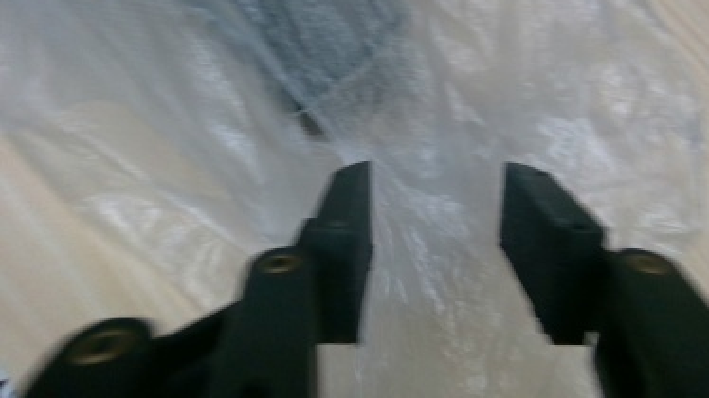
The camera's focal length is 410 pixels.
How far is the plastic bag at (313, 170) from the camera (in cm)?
17.3
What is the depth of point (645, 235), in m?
0.18
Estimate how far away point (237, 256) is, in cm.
16.3
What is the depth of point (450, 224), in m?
0.17
